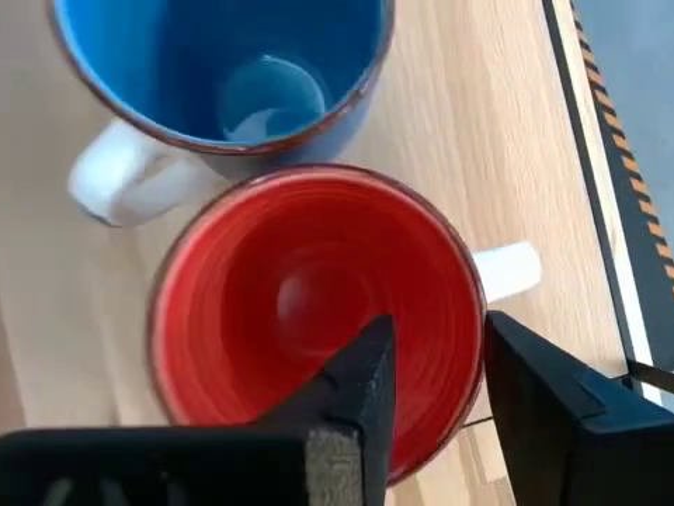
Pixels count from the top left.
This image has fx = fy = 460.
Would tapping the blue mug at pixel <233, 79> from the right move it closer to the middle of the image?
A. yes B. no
B. no
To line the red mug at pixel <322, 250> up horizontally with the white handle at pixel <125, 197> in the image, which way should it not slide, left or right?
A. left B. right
B. right
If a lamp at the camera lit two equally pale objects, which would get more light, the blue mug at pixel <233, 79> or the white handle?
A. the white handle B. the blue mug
A. the white handle
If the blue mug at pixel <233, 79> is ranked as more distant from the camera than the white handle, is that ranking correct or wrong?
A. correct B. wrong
A. correct
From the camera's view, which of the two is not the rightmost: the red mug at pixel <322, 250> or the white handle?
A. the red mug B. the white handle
B. the white handle
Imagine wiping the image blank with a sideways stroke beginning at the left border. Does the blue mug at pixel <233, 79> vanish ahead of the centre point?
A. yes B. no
A. yes
